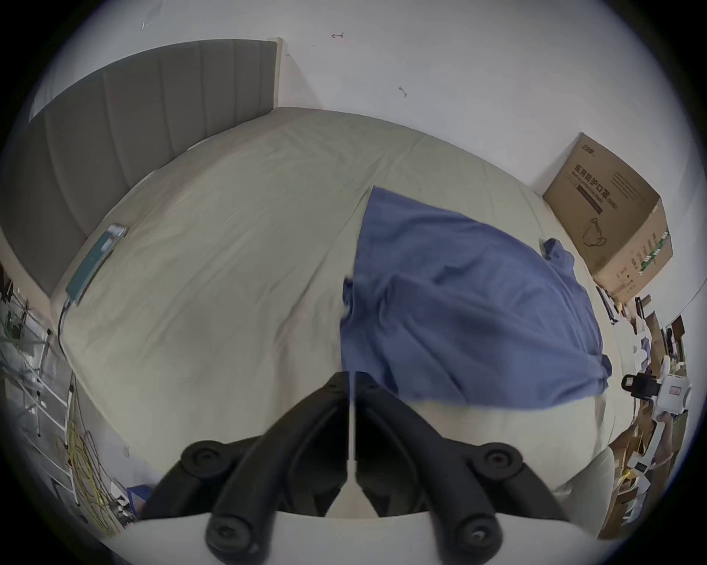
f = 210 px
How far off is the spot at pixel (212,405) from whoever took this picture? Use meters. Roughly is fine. 0.13 m.
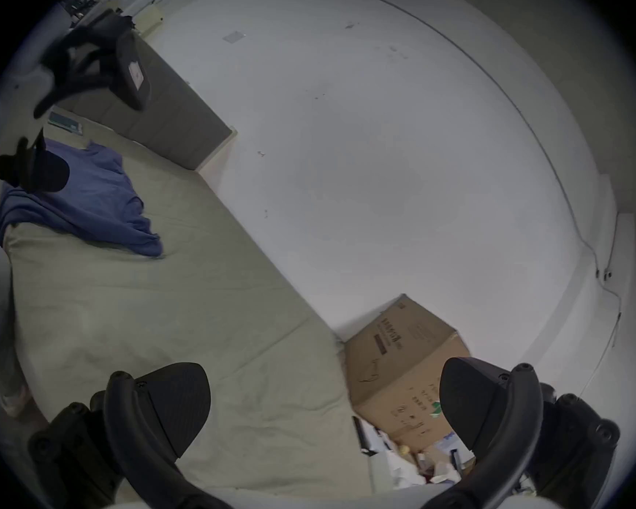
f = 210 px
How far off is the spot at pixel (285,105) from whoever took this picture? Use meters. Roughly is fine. 1.21 m.
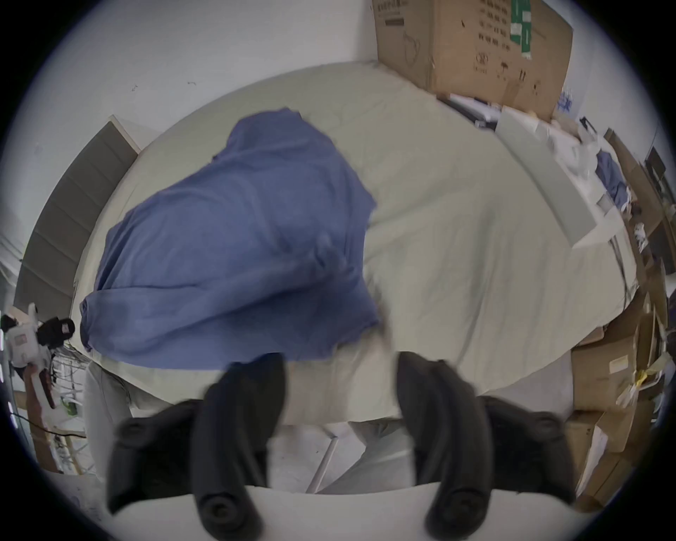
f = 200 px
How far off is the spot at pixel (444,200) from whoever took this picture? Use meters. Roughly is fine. 0.20 m.
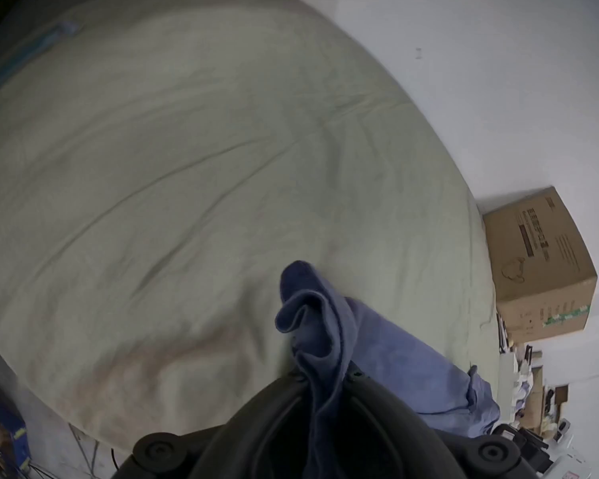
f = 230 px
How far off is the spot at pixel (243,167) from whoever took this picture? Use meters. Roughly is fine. 0.19 m.
